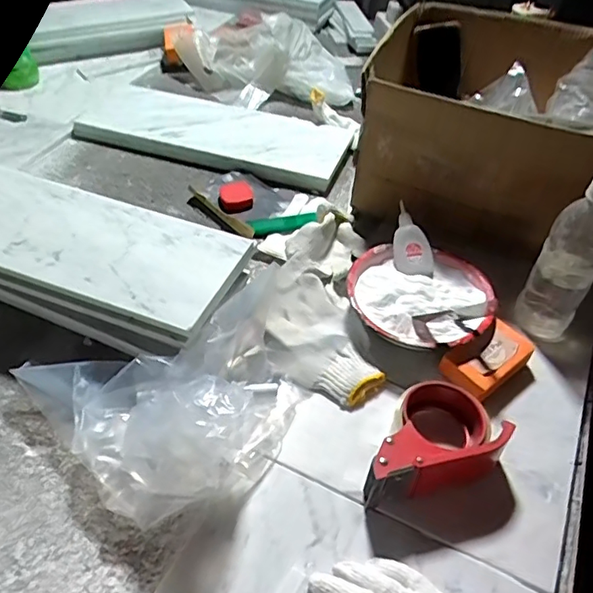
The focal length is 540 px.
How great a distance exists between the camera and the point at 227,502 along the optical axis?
516 mm

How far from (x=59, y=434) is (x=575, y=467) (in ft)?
1.73

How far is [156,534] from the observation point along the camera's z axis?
0.50 metres

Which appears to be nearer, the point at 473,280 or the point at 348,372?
the point at 348,372

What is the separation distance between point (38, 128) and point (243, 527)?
0.81 metres

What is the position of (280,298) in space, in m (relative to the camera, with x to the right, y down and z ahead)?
(-0.020, 0.003, 0.668)

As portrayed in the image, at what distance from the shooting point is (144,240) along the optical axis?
0.64 m

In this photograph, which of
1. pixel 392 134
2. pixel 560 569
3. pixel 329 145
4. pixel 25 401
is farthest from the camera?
pixel 329 145

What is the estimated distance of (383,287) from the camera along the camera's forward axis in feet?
2.14

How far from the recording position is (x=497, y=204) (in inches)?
28.17

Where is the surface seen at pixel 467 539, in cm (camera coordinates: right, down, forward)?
(15.5, 22.1, 49.1)

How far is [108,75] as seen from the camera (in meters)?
1.15

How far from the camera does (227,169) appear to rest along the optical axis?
90.5cm

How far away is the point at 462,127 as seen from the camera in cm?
69.4

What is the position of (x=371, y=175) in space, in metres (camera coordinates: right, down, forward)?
(0.110, -0.179, 0.799)

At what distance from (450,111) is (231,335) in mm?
393

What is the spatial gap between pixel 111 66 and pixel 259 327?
842mm

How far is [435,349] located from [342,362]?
103mm

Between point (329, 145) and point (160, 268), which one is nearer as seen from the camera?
point (160, 268)

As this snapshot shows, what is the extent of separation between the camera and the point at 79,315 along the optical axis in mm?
607

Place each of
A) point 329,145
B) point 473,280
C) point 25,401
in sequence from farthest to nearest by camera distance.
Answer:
point 329,145 > point 473,280 > point 25,401

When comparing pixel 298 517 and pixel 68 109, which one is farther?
pixel 68 109

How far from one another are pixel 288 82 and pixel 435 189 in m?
0.51
